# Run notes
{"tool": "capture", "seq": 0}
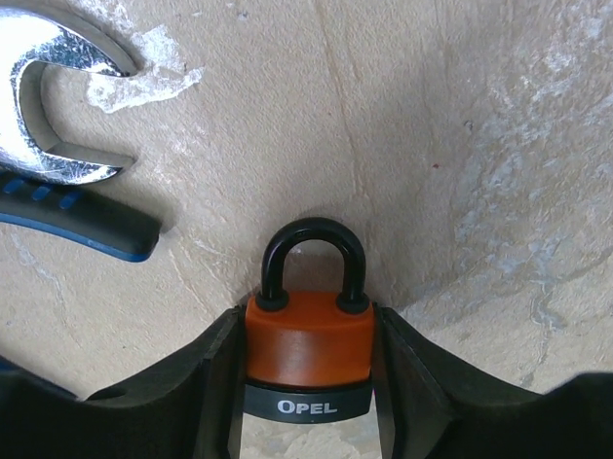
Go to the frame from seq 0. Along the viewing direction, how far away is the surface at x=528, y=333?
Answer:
15.1 cm
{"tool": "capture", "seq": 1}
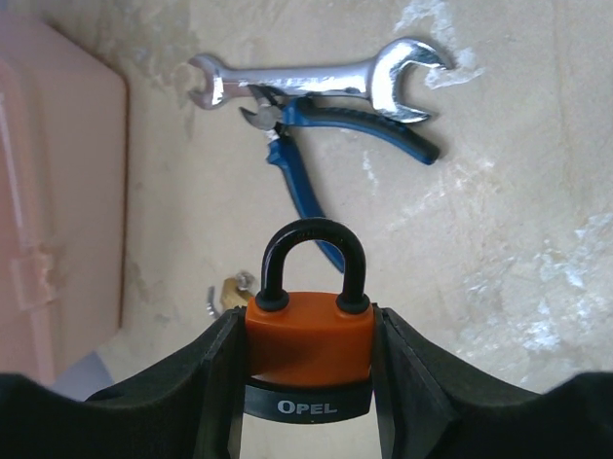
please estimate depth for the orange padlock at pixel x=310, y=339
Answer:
13.0 cm
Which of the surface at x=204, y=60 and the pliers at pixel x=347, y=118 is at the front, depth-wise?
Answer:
The pliers at pixel x=347, y=118
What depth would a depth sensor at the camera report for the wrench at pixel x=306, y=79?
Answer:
28.5 cm
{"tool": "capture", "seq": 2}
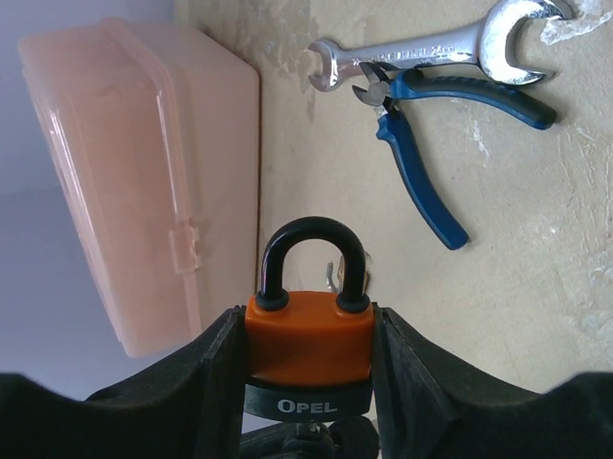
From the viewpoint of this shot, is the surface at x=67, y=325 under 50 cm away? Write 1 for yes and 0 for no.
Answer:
0
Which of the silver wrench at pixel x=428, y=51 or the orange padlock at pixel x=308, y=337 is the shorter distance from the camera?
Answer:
The orange padlock
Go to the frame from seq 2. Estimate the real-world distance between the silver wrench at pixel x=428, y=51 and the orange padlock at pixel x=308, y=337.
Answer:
22.0 cm
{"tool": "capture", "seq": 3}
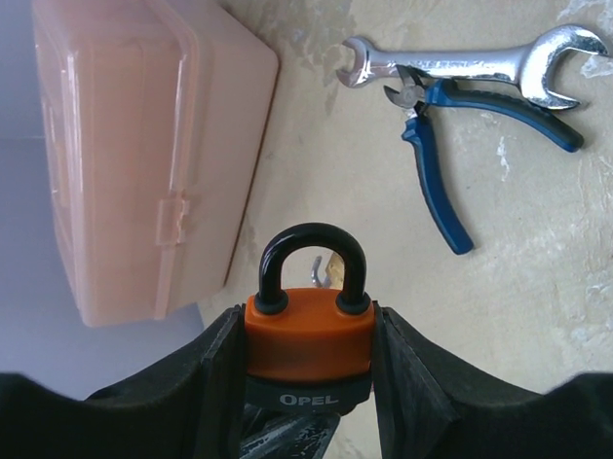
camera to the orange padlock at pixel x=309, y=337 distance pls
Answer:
13.0 cm
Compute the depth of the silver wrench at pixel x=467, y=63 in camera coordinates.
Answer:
28.9 cm
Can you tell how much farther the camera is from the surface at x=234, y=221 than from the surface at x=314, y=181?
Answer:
13.5 cm
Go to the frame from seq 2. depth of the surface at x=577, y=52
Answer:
20.8 cm
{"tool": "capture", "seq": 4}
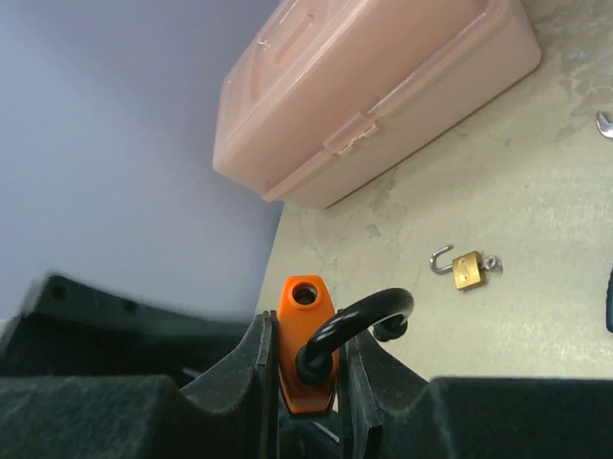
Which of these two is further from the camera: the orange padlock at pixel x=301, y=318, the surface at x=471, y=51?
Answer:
The surface at x=471, y=51
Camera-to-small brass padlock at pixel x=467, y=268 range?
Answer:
45.5 cm
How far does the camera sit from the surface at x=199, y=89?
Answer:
79.7 cm
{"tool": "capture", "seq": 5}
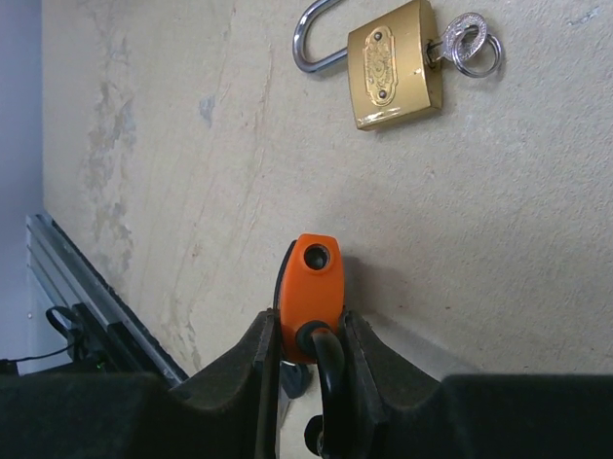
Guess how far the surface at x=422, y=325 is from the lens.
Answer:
15.6 cm
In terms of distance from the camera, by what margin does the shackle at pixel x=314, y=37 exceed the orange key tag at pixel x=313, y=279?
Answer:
4.1 cm
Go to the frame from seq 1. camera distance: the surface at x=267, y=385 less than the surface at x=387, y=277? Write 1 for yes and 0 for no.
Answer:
1
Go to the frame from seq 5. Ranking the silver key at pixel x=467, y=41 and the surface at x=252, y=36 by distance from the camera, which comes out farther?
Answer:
The surface at x=252, y=36
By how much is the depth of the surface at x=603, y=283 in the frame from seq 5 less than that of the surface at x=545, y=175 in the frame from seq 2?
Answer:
12.6 cm
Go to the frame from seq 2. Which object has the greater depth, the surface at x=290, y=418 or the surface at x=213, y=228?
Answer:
The surface at x=213, y=228
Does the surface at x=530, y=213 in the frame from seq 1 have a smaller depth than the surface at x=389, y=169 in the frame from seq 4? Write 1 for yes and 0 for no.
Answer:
1
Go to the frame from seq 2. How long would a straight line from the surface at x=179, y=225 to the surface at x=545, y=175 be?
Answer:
39.0 cm
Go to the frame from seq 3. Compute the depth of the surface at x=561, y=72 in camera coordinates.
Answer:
25.0 cm
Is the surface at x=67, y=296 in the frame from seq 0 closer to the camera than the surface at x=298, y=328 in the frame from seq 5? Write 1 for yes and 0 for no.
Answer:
0
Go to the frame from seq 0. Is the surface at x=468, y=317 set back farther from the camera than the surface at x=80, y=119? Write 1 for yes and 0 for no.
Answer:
1
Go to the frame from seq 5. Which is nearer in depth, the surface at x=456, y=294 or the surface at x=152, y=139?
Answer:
The surface at x=456, y=294
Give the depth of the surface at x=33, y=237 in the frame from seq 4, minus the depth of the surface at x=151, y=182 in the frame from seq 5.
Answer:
35.7 cm
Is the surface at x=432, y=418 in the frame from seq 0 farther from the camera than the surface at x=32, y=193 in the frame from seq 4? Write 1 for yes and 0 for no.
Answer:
0
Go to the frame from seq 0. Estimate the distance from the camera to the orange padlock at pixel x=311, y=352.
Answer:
13.2 cm
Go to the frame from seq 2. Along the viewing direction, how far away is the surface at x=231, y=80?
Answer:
44.8 cm
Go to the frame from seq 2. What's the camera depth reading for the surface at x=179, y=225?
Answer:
50.1 cm
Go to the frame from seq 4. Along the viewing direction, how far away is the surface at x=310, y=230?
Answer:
75.5 cm
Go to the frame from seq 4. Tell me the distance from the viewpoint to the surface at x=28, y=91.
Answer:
65.4 cm
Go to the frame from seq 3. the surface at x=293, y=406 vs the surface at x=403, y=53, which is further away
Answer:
The surface at x=403, y=53
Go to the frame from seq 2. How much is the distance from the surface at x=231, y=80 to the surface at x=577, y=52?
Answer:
32.9 cm
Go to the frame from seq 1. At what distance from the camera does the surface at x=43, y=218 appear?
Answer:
41.3 cm
